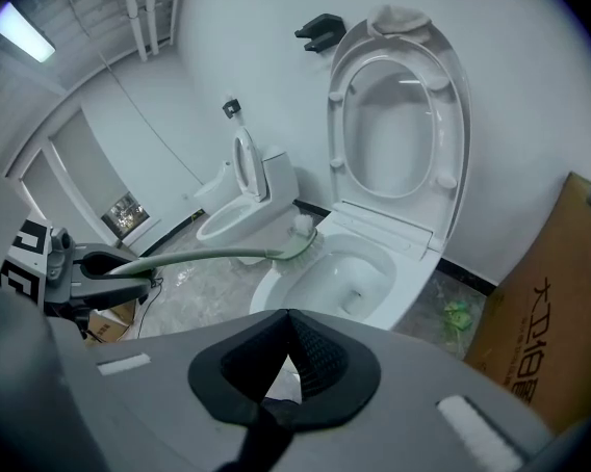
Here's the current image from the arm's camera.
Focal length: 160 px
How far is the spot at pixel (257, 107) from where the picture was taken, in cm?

approximately 96.0 centimetres

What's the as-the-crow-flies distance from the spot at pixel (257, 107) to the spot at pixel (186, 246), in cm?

approximately 171.2 centimetres

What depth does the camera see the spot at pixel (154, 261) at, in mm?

approximately 154 millimetres

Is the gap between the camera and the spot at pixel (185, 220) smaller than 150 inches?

yep

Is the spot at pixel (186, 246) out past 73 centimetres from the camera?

yep

